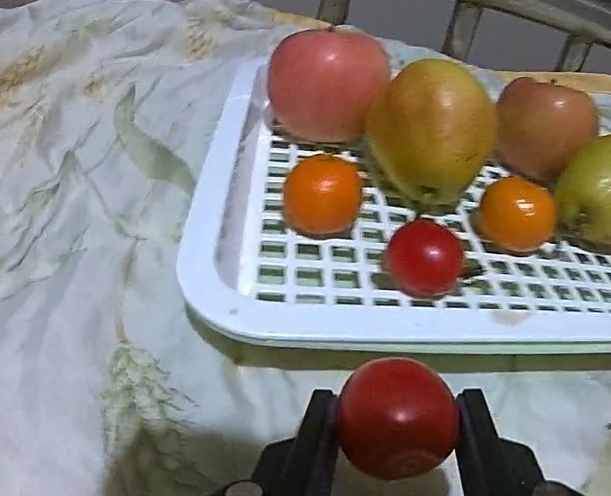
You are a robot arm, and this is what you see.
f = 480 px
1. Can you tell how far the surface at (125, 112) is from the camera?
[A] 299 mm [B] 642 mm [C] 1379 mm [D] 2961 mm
[A]
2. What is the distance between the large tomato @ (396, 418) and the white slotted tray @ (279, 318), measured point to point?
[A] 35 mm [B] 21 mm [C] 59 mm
[C]
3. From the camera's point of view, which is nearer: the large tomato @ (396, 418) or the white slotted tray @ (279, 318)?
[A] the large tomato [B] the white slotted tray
[A]
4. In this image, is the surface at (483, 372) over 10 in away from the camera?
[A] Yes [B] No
[B]
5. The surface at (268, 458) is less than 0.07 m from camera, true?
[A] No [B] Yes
[A]
